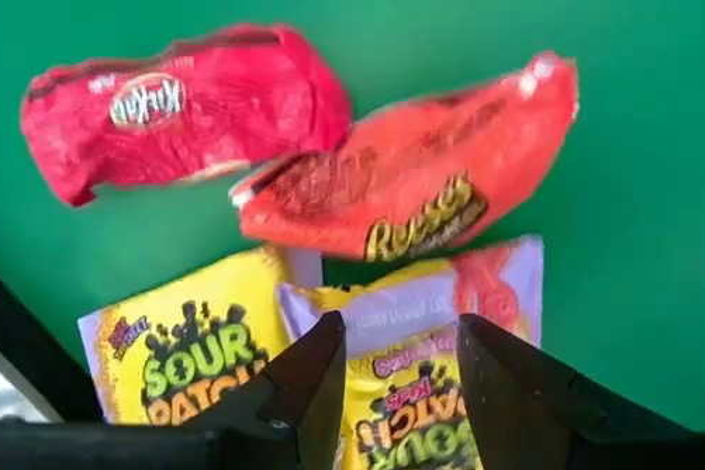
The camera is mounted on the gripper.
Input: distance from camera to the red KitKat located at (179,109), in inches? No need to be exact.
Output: 4 inches
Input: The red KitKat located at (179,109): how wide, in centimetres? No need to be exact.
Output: 3 centimetres
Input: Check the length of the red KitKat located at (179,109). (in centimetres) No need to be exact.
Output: 8 centimetres
